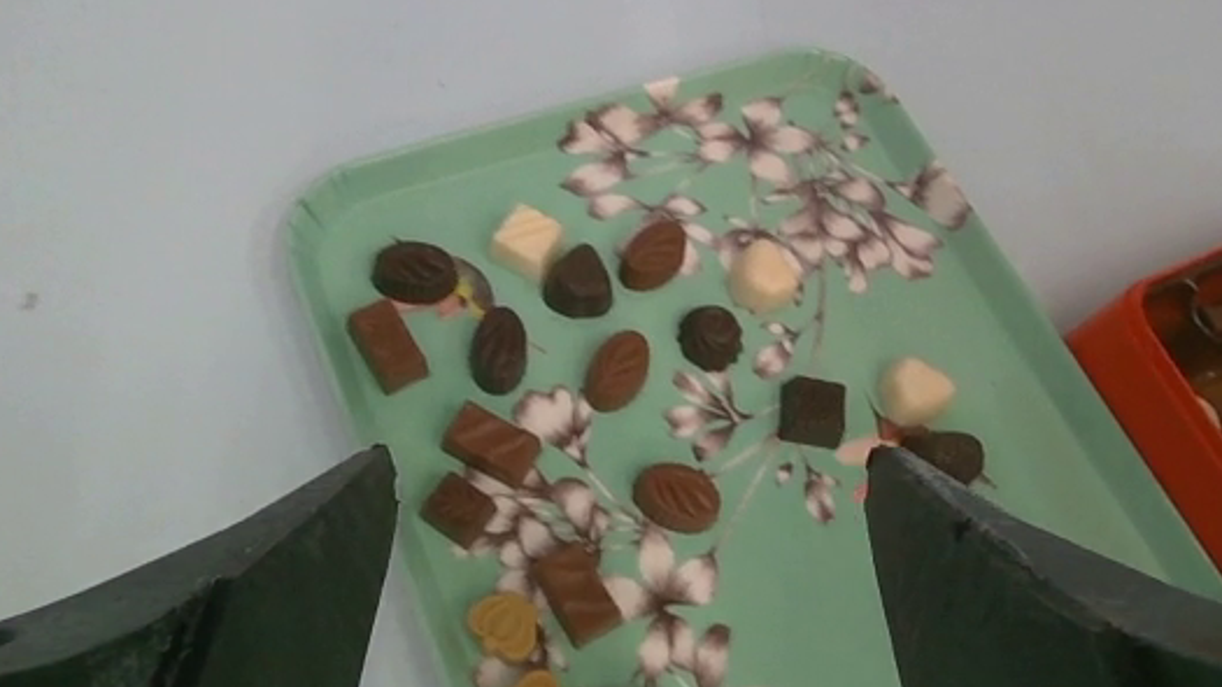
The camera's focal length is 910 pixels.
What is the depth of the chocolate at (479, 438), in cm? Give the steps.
Actual span: about 3.5 cm
Edge pixels: (450, 423), (531, 466)
Span in the image = sqrt((531 - 450)^2 + (466 - 423)^2) = 92 px
Distance from the camera = focal length * actual span / span in the image = 910 * 3.5 / 92 = 34.6 cm
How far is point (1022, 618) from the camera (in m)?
0.089
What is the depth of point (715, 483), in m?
0.373
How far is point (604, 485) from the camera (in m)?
0.365
